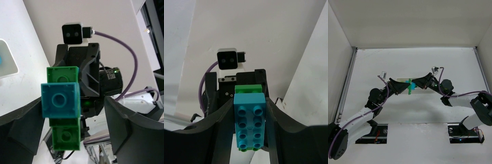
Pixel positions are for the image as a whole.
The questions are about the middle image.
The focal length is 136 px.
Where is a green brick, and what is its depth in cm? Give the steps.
Location: (248, 89)
Opposite edges: (234, 89), (261, 88)
Span in pixels = √((261 − 234)² + (89 − 88)²) = 27 px
Physical span ≈ 3.2 cm
Depth = focal length × physical span / span in pixels = 136 × 3.2 / 27 = 16.1 cm
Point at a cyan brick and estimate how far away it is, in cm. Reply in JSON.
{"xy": [249, 123], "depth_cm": 14.0}
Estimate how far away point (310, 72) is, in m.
0.512
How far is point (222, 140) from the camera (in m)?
0.085
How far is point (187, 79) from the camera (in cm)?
71.3
